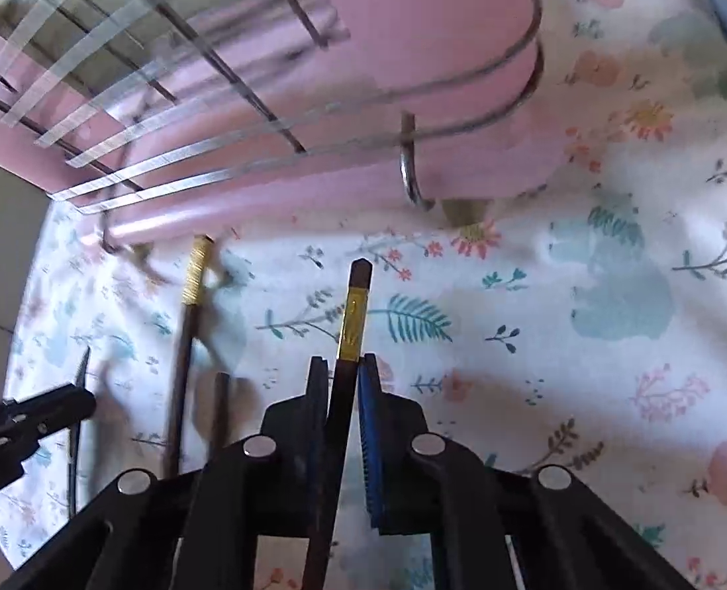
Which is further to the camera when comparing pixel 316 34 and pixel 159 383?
pixel 159 383

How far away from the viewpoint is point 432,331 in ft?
0.46

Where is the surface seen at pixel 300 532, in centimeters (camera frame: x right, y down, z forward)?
(-1.1, 4.6, 6.9)

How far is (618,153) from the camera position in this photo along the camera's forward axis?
0.12 metres

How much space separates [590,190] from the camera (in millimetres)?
132

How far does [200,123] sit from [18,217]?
35.55 inches

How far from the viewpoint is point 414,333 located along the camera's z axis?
0.467 feet

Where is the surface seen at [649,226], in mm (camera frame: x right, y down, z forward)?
(103, -22, 119)

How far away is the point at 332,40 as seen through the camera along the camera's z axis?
0.15 m

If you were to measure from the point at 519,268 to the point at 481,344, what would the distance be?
0.098ft

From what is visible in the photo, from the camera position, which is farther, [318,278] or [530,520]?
[318,278]

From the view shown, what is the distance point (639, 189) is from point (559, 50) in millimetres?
79

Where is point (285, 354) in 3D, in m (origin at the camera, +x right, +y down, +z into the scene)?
(-0.031, 0.024, 0.160)

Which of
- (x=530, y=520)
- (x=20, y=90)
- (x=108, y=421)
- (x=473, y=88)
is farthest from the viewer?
(x=108, y=421)

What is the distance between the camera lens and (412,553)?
0.12 meters

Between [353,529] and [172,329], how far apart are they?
0.13 metres

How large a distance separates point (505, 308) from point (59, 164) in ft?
0.73

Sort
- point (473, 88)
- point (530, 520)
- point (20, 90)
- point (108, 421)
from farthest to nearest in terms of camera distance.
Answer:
point (108, 421) > point (20, 90) > point (473, 88) > point (530, 520)

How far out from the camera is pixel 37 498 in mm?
198

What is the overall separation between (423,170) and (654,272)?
0.285ft

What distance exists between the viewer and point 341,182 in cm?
13.8

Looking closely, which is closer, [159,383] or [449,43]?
[449,43]

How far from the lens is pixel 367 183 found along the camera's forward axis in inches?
5.28
